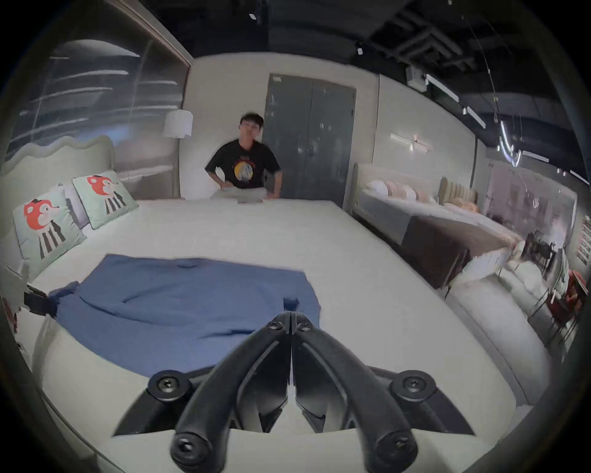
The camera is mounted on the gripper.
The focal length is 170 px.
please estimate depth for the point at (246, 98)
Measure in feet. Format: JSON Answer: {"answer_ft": 6.7}
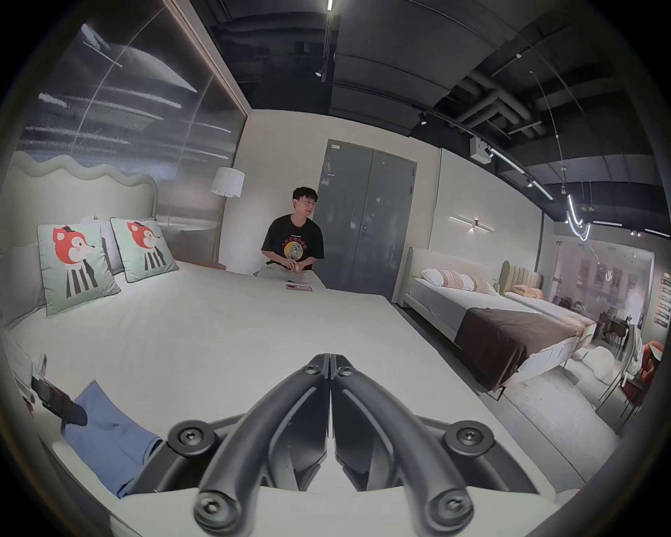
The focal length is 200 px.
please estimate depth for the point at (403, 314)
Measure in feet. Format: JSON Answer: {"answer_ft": 9.0}
